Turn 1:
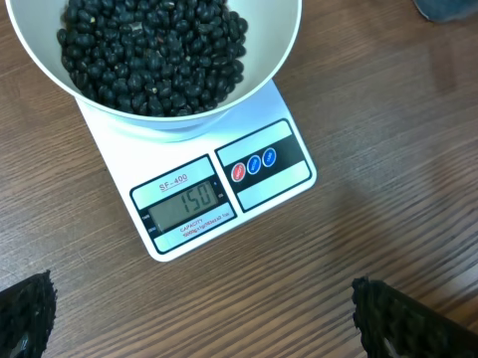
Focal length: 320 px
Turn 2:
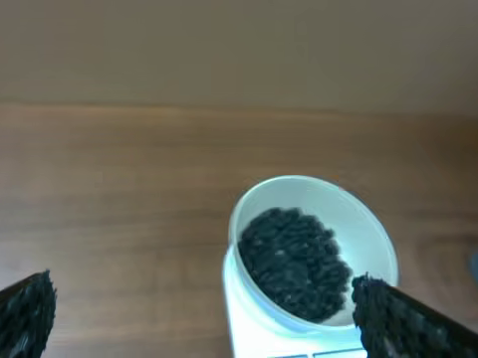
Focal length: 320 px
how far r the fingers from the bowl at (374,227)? 312 millimeters.
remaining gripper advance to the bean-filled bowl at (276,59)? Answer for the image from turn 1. 136 millimeters.
